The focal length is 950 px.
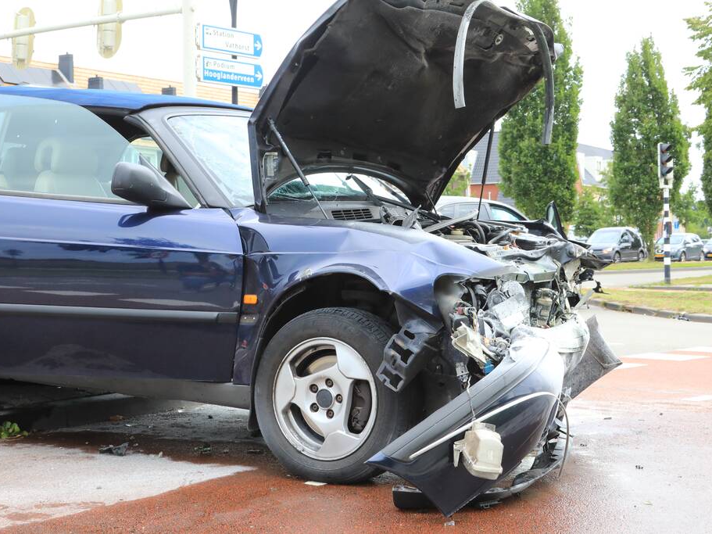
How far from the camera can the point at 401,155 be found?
5.74 metres

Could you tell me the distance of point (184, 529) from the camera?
12.0 ft

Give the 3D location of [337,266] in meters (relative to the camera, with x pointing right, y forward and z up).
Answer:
(-0.08, 4.26, 0.00)

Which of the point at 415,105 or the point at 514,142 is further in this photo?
the point at 514,142

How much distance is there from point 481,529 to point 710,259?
171 feet

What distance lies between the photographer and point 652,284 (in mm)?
25042

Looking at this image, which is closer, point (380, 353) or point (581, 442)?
point (380, 353)

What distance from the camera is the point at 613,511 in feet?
13.1

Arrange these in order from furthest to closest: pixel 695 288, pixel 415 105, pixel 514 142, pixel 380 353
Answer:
1. pixel 514 142
2. pixel 695 288
3. pixel 415 105
4. pixel 380 353

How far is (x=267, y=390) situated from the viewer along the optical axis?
4395 mm

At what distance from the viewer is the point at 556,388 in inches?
151

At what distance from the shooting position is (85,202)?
480 centimetres

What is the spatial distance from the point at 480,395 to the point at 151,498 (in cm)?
153

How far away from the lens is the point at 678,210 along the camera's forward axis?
62244mm

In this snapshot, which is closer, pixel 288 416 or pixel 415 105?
pixel 288 416

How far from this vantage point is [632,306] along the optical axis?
1840cm

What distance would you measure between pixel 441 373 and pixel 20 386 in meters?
3.21

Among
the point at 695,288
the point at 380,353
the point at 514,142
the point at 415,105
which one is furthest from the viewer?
the point at 514,142

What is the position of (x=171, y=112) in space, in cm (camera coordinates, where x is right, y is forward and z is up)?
(-99, 507, 82)

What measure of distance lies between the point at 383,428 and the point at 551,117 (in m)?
2.17

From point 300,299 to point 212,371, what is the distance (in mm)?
544

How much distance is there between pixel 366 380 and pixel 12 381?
305cm

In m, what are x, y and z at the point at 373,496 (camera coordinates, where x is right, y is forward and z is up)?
(0.08, 4.12, -1.00)
